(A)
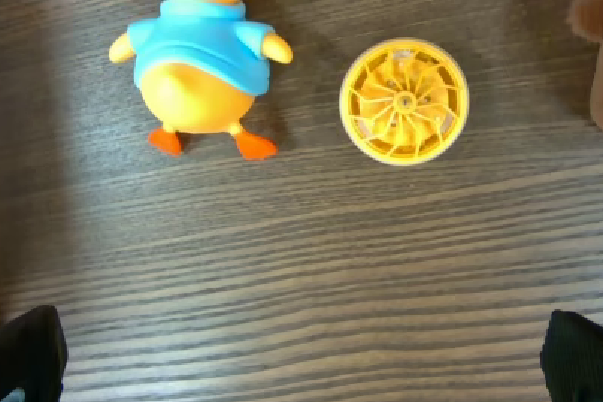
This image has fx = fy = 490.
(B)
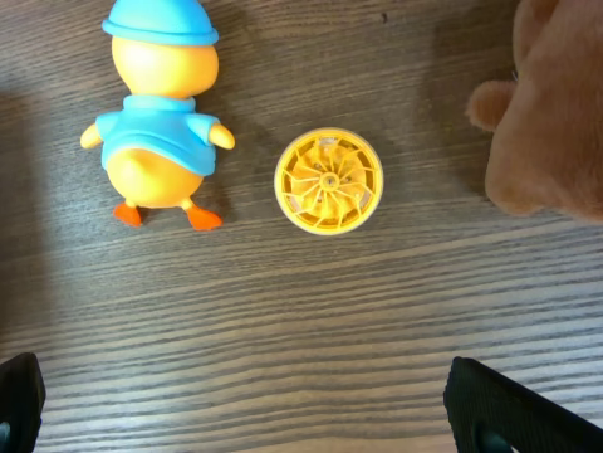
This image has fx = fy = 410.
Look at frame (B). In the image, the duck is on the left.
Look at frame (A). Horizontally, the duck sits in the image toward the left.
